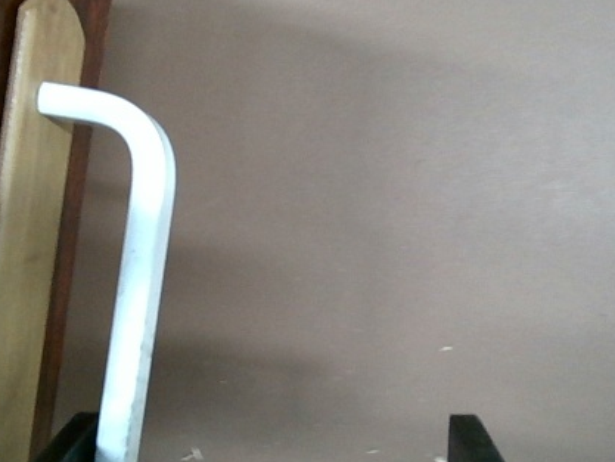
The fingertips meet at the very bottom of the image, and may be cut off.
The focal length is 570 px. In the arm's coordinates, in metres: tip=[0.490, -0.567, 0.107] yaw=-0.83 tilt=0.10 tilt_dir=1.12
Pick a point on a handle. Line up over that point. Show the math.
Handle: at (142, 281)
Spot straight below the gripper: (304, 355)
Error right in the picture ≈ -0.027 m
Error up in the picture ≈ 0.050 m
Picture right, in the arm's axes = (cos(yaw), sin(yaw)) = (cos(-0.83), sin(-0.83)) = (0.675, -0.738)
Picture up, in the arm's axes = (-sin(yaw), cos(yaw)) = (0.738, 0.675)
Move = error right × picture right + error up × picture up = -0.027 × (0.675, -0.738) + 0.050 × (0.738, 0.675) = (0.019, 0.054) m
Target = tip + move = (0.490, -0.567) + (0.019, 0.054) = (0.509, -0.513) m
Distance to move = √(0.019² + 0.054²) = 0.057 m
Lined up already (within 0.02 m)? 0.057 ≥ 0.02, so no
